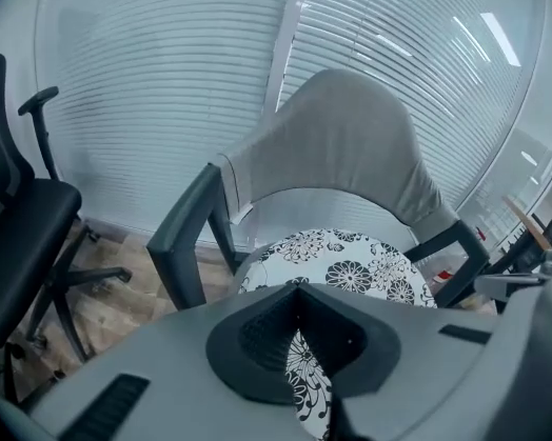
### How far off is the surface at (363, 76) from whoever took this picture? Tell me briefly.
Its depth is about 219 mm.

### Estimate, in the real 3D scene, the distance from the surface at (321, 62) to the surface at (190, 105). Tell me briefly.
They're about 365 mm apart.

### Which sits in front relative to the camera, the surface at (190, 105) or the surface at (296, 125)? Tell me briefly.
I'd say the surface at (296, 125).

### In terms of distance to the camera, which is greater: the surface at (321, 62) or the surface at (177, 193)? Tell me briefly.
I think the surface at (177, 193).

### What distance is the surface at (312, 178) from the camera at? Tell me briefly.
I'd say 333 mm.

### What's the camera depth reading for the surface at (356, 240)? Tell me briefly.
It's about 340 mm away.

